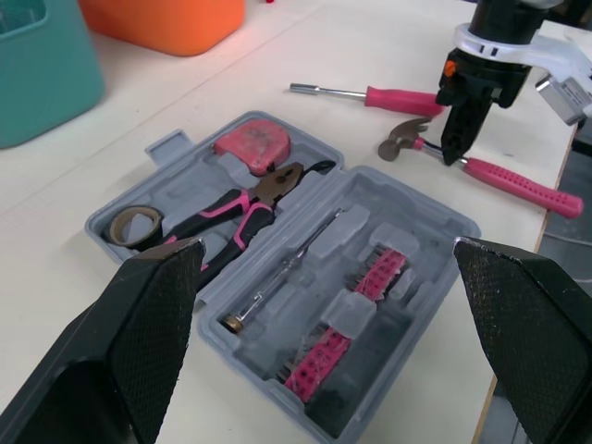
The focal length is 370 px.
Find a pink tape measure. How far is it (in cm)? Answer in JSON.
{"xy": [251, 146], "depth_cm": 33.5}
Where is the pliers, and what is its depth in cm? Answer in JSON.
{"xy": [245, 207], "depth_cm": 29.8}
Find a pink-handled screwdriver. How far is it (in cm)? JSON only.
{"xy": [398, 97], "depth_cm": 39.8}
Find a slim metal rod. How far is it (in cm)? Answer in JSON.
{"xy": [304, 249], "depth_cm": 27.6}
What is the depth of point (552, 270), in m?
0.072
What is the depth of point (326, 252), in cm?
27.1
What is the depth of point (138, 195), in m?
0.302
